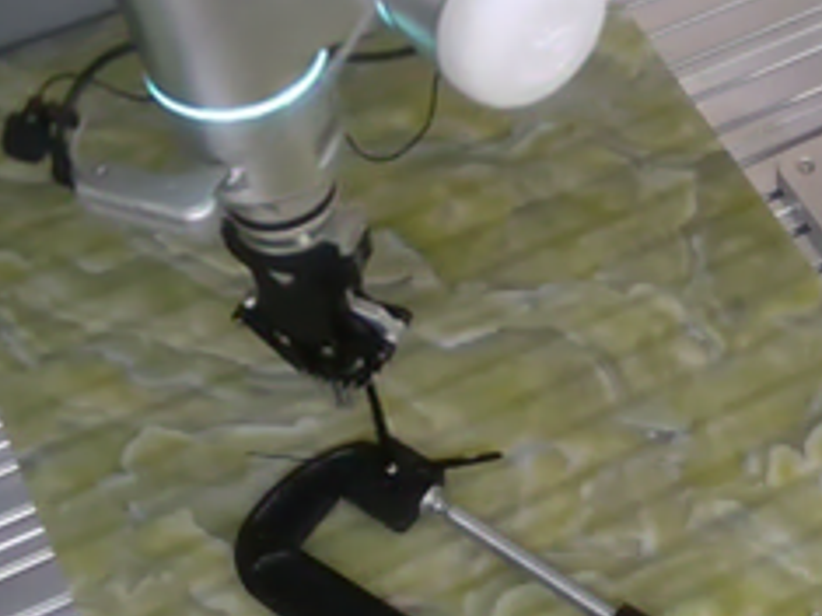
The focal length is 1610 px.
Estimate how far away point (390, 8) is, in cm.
84.2
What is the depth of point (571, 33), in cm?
83.2
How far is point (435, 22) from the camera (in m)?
0.810
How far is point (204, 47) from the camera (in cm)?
84.2
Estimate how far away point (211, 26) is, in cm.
83.2
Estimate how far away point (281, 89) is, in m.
0.883
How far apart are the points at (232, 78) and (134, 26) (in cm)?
5.6
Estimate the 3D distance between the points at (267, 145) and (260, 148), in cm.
0.4
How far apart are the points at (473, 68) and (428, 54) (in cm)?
3.3
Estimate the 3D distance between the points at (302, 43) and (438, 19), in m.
0.109
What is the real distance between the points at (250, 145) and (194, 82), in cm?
5.1
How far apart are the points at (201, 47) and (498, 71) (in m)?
0.160
